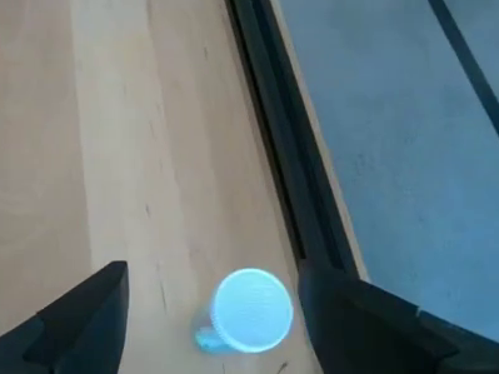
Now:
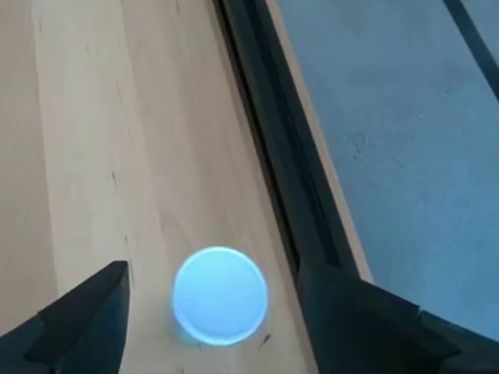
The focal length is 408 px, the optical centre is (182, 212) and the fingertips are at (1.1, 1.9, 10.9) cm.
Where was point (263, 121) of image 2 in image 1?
[282, 158]
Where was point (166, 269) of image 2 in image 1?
[196, 294]
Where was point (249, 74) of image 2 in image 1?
[268, 108]
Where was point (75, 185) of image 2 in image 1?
[112, 216]
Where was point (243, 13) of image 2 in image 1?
[264, 53]
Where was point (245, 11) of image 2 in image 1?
[267, 55]
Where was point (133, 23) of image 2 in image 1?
[164, 64]
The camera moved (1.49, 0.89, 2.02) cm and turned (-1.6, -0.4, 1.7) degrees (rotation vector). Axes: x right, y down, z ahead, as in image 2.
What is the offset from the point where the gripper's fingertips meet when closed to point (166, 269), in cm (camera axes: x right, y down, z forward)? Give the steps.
Match in image 1: (196, 294)
Lens distortion: small
Corrected for the turn = (196, 294) rotated by (1.6, 0.4, -1.7) degrees = (201, 282)
Disparity in x = 201 − 166 = 35 px
Pixels from centre = 201 − 182 = 19 px
Depth = (focal length × move right − pixels from centre × move ahead) / disparity = (408 × 1.49 − 19 × 2.02) / 35 = (607.92 − 38.38) / 35 = 569.54 / 35 = 16.3 cm
Right of the camera = (x − centre x) × depth / focal length = (166 − 182) × 16.3 / 408 = -0.6 cm
Down from the camera = (y − centre y) × depth / focal length = (269 − 212) × 16.3 / 408 = 2.3 cm
From the fingertips = (right, down, depth) − fingertips = (-0.6, 2.3, 16.3) − (1.1, 1.9, 10.9) = (-1.7, 0.4, 5.4) cm
Would closing now pinch that exact spot? no
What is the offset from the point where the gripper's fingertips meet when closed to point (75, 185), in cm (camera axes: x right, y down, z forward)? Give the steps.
Match in image 1: (112, 216)
Lens distortion: small
Corrected for the turn = (112, 216) rotated by (1.6, 0.4, -1.7) degrees = (115, 207)
Disparity in x = 115 − 75 = 40 px
Pixels from centre = 115 − 182 = -67 px
Depth = (focal length × move right − pixels from centre × move ahead) / disparity = (408 × 1.49 − (-67) × 2.02) / 40 = (607.92 − (-135.34)) / 40 = 743.26 / 40 = 18.6 cm
Right of the camera = (x − centre x) × depth / focal length = (75 − 182) × 18.6 / 408 = -4.9 cm
Down from the camera = (y − centre y) × depth / focal length = (185 − 212) × 18.6 / 408 = -1.2 cm
From the fingertips = (right, down, depth) − fingertips = (-4.9, -1.2, 18.6) − (1.1, 1.9, 10.9) = (-6.0, -3.1, 7.7) cm
Would closing now pinch that exact spot? no
